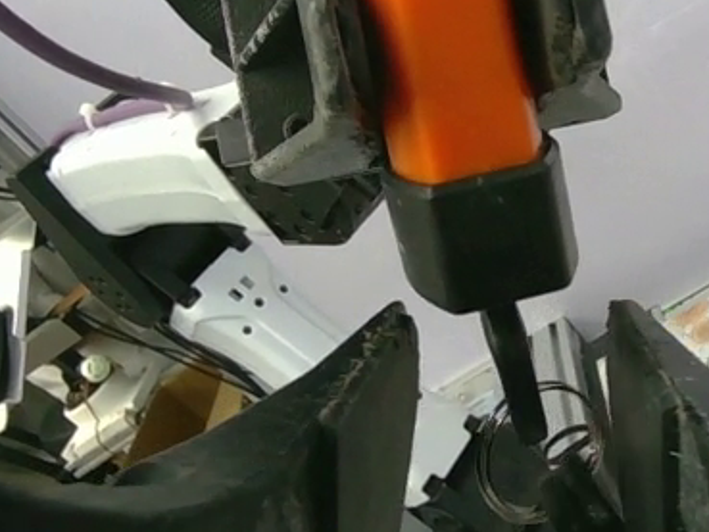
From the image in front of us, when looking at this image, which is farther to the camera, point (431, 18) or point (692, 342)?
point (692, 342)

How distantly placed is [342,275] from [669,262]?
13.07 inches

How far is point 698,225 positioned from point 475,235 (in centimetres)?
76.4

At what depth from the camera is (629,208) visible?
78.4 centimetres

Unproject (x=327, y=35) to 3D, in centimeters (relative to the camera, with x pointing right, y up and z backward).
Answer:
(-0.3, 2.5, -9.1)

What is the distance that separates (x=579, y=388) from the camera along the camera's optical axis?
2.459ft

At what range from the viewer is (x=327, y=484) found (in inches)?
3.16

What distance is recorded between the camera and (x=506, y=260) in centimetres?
9.5

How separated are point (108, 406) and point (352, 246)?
0.823 metres

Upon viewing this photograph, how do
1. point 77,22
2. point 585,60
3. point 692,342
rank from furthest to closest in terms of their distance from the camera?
1. point 77,22
2. point 692,342
3. point 585,60

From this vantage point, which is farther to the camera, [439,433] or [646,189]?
[646,189]

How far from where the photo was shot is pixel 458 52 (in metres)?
0.090

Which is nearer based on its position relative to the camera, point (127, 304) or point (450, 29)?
point (450, 29)

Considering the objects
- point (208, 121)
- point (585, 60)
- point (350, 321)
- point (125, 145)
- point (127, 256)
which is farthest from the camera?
point (350, 321)

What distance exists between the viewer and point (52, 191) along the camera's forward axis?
1.584 feet

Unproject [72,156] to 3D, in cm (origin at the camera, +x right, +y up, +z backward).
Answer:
(-14.4, 5.8, -46.5)

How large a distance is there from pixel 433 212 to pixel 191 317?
1.420 ft

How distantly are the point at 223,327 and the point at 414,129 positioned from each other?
436 mm

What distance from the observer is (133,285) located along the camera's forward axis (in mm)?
504

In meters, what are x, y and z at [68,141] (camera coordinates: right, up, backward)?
(-0.151, 0.068, -0.482)

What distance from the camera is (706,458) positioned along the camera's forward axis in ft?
0.243

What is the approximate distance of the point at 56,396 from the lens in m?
1.558
